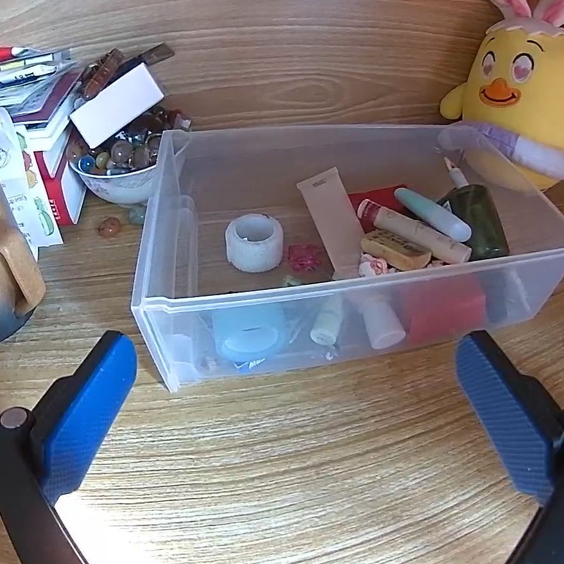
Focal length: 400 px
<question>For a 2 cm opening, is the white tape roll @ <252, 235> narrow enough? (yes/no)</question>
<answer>No</answer>
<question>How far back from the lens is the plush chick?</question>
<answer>29.8 cm</answer>
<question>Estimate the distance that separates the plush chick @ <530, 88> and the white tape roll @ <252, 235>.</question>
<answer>27.7 cm</answer>
